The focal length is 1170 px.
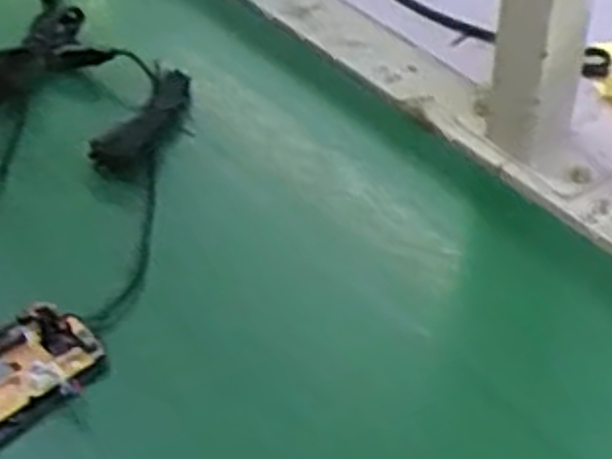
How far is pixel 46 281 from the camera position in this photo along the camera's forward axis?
63.7cm

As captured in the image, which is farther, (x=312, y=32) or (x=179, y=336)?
(x=312, y=32)

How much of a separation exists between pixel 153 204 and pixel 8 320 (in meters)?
0.123

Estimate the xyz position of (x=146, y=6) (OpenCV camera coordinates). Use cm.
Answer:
(-13.9, -19.4, 102.3)

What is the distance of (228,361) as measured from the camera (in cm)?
60.3

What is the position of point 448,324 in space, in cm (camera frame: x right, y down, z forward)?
(7.5, 5.0, 61.4)

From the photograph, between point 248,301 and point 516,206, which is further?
point 516,206

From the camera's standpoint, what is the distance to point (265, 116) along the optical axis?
29.81 inches

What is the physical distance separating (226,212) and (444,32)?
257 mm

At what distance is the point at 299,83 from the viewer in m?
0.797

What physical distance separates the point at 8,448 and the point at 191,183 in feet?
0.675

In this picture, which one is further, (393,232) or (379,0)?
(379,0)

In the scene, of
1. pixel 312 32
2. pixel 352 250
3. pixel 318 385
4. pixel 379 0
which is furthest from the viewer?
pixel 379 0

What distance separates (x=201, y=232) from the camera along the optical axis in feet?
2.183

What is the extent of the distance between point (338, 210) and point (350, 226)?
0.016 metres

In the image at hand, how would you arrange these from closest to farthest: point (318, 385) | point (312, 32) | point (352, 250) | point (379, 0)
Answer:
point (318, 385), point (352, 250), point (312, 32), point (379, 0)

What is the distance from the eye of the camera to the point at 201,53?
864 millimetres

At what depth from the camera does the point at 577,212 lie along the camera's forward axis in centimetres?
67.9

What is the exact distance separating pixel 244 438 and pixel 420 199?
0.195m

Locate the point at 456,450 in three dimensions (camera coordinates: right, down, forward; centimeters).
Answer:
(7.1, 10.5, 55.2)

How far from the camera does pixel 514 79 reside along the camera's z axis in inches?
26.73

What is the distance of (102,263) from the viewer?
647 millimetres
